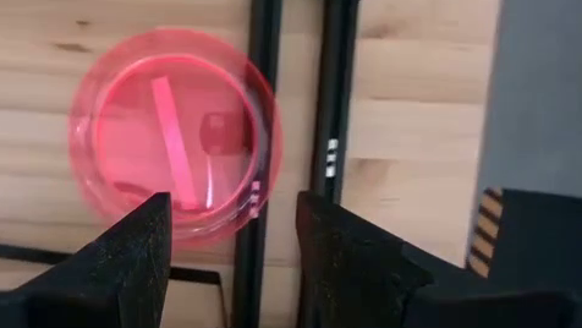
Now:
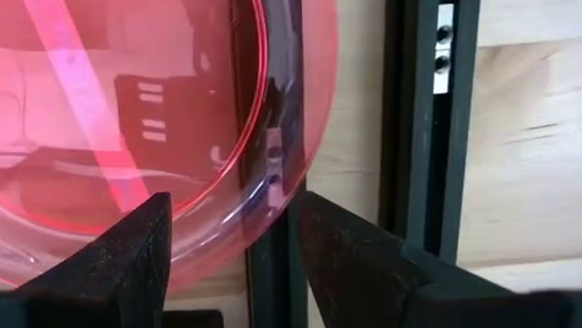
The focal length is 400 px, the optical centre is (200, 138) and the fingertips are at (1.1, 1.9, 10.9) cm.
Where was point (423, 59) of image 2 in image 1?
[323, 161]
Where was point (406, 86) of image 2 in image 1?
[316, 171]
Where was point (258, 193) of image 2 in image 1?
[245, 211]
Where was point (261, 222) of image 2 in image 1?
[242, 221]
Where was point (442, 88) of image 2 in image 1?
[330, 174]
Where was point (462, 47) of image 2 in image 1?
[339, 157]
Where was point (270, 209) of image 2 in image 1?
[250, 220]
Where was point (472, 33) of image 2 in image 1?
[344, 151]
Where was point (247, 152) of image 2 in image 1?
[243, 191]
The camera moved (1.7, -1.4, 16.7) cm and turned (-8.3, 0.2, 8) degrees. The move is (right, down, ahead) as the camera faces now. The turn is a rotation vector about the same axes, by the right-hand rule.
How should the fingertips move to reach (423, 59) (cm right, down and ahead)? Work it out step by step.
In image 1: (323, 161)
Lens distortion: small
With the camera's turn undone = (323, 161) rotated by (8.3, -0.2, -8) degrees = (320, 86)
Disparity in x = 320 - 423 = -103 px
Pixels from centre = 320 - 200 = 120 px
Depth = (focal length * move right - pixels from centre * move ahead) / disparity = (400 * 1.7 - 120 * 16.7) / (-103) = (680 - 2004) / (-103) = -1324 / (-103) = 12.9 cm
Right of the camera = (x - centre x) * depth / focal length = (423 - 200) * 12.9 / 400 = 7.2 cm
Down from the camera = (y - centre y) * depth / focal length = (59 - 138) * 12.9 / 400 = -2.5 cm
From the fingertips = (right, down, depth) - fingertips = (7.2, -2.5, 12.9) - (1.1, 1.9, 10.9) = (6.1, -4.4, 2.0) cm
Would closing now pinch that exact spot? no
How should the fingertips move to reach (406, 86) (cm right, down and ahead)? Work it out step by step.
In image 1: (316, 171)
Lens distortion: small
With the camera's turn undone = (316, 171) rotated by (8.3, -0.2, -8) degrees = (314, 97)
Disparity in x = 314 - 406 = -92 px
Pixels from centre = 314 - 200 = 114 px
Depth = (focal length * move right - pixels from centre * move ahead) / disparity = (400 * 1.7 - 114 * 16.7) / (-92) = (680 - 1903.8) / (-92) = -1223.8 / (-92) = 13.3 cm
Right of the camera = (x - centre x) * depth / focal length = (406 - 200) * 13.3 / 400 = 6.8 cm
Down from the camera = (y - centre y) * depth / focal length = (86 - 138) * 13.3 / 400 = -1.7 cm
From the fingertips = (right, down, depth) - fingertips = (6.8, -1.7, 13.3) - (1.1, 1.9, 10.9) = (5.7, -3.6, 2.4) cm
Would closing now pinch that exact spot? no
